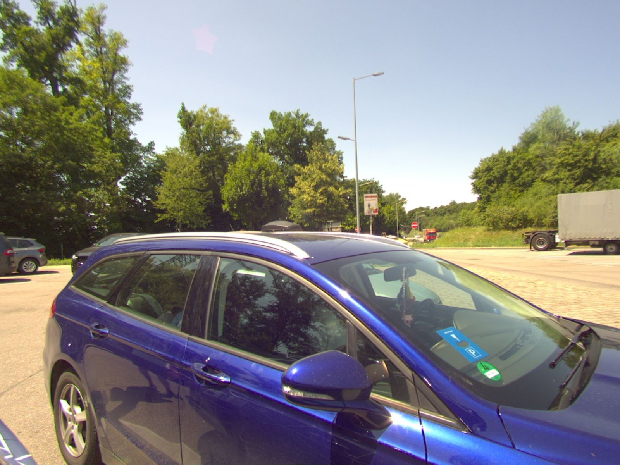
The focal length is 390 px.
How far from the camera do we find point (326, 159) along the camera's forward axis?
2513 centimetres

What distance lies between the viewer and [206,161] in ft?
142

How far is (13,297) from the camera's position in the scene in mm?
9573

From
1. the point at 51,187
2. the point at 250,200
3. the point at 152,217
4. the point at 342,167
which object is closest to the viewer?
the point at 342,167

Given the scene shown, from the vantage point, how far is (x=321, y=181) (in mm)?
24659

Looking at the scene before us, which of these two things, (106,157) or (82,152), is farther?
(106,157)

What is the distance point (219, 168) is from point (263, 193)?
17.6m

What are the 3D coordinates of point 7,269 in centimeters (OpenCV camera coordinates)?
(-1032, 122, 1286)

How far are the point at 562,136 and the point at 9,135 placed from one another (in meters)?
51.1

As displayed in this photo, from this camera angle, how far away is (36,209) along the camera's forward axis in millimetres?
24160

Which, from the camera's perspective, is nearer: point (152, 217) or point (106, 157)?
point (106, 157)

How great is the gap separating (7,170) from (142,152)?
20.2 meters

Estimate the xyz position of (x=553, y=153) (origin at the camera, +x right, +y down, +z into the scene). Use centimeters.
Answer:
(2849, -903, 4620)

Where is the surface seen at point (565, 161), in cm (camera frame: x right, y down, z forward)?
(2369, -640, 3667)

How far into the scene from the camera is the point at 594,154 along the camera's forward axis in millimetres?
35224

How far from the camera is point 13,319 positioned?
699 centimetres

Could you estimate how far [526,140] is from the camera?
49360mm

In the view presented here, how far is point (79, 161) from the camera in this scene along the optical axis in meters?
27.0

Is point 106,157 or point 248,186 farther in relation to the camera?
point 248,186

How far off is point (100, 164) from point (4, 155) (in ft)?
20.7

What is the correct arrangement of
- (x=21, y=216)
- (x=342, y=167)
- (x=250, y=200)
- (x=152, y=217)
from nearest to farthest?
(x=342, y=167) < (x=21, y=216) < (x=250, y=200) < (x=152, y=217)

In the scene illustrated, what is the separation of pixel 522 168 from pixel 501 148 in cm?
365

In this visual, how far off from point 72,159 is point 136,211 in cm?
1239
